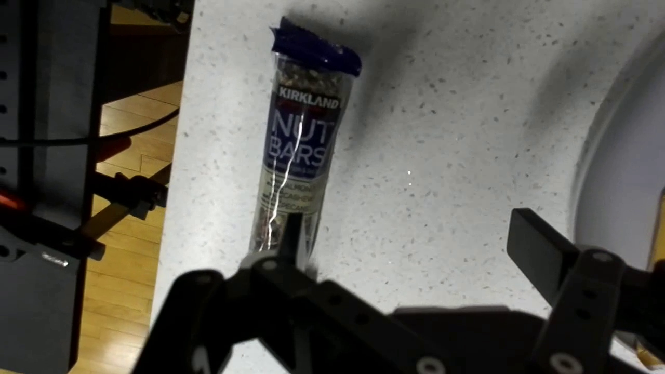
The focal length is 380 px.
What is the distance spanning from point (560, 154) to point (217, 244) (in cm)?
21.1

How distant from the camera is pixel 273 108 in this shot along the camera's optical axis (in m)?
0.19

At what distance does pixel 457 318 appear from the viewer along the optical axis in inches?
3.57

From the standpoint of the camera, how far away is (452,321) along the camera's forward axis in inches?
3.53

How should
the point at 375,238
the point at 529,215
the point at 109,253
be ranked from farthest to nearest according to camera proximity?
1. the point at 109,253
2. the point at 375,238
3. the point at 529,215

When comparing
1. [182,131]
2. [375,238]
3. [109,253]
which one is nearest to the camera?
[182,131]

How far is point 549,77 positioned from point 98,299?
5.208 feet

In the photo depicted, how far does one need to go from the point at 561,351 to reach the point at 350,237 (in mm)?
168

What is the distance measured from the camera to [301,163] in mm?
199

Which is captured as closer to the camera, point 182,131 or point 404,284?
point 182,131

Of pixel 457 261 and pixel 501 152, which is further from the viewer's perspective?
pixel 457 261

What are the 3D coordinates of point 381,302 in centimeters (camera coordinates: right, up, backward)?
(3.0, -8.0, -25.4)

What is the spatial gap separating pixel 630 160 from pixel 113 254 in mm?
1441

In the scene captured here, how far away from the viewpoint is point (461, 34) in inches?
7.56

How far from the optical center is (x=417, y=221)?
0.23 meters

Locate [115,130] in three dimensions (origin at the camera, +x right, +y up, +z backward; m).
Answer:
(-0.652, 0.155, -1.119)

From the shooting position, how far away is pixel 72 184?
1.027ft

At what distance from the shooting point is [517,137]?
212mm

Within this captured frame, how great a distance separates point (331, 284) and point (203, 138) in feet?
0.49

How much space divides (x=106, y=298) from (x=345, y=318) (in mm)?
1572

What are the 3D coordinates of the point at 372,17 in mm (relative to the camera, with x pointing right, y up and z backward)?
(18, 83, -190)

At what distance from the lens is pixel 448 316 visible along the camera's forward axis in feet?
0.30

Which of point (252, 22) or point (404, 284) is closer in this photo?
point (252, 22)
